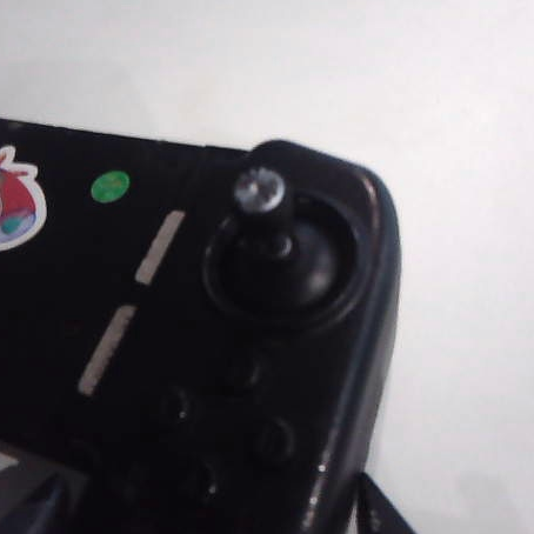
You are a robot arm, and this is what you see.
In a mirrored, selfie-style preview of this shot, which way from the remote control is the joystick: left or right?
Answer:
Left
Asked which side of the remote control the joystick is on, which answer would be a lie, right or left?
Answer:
Left
